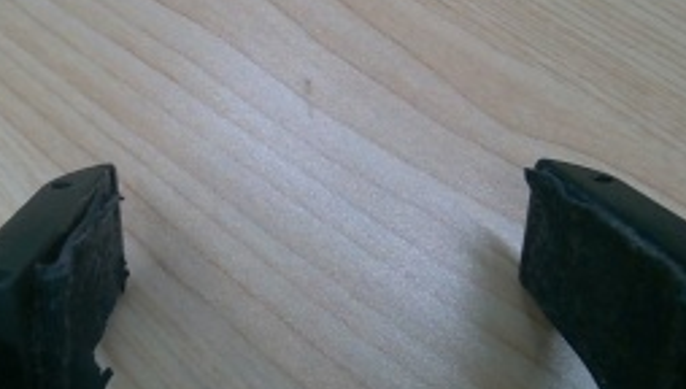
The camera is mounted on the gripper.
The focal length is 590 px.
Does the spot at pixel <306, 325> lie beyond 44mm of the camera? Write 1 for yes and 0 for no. 1
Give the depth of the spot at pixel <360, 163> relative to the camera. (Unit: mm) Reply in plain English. Somewhere near 121mm.
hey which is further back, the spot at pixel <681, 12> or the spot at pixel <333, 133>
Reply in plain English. My answer is the spot at pixel <681, 12>.
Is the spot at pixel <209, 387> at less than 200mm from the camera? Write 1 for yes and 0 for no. 1
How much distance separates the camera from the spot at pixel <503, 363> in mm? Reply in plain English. It's roughly 108mm from the lens.
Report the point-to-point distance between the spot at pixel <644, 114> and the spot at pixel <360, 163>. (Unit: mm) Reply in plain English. ~64mm
